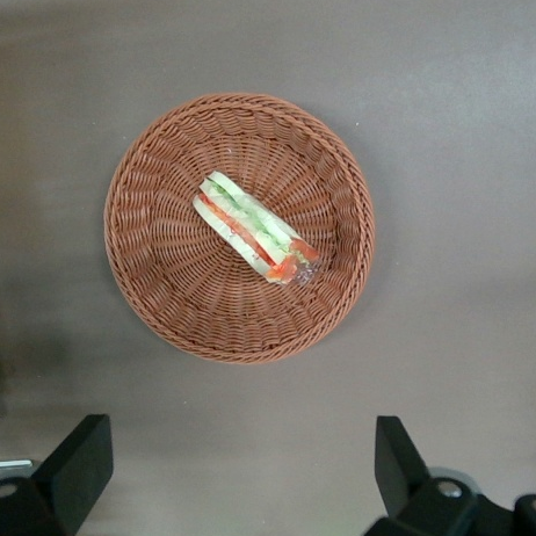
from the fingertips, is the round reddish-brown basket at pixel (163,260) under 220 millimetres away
no
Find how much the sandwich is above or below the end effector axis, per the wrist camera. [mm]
up by 55 millimetres
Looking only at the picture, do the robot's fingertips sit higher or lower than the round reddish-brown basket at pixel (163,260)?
lower
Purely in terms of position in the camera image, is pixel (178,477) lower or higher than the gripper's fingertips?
lower
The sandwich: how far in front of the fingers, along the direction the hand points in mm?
286 millimetres
